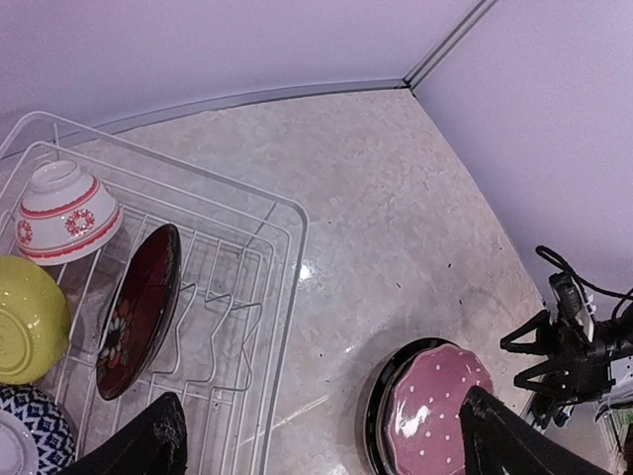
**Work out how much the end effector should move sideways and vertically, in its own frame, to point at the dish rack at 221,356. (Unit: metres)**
0.104 to the left, 0.182 down

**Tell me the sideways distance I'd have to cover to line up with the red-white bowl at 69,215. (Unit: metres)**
0.201 to the left

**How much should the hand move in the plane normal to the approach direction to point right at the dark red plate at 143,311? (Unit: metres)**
0.133 to the left, 0.069 down

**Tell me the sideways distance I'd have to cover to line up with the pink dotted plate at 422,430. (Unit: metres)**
0.126 to the right

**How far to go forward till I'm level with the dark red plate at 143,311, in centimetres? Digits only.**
13.0

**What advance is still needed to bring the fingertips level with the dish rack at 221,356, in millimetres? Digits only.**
198

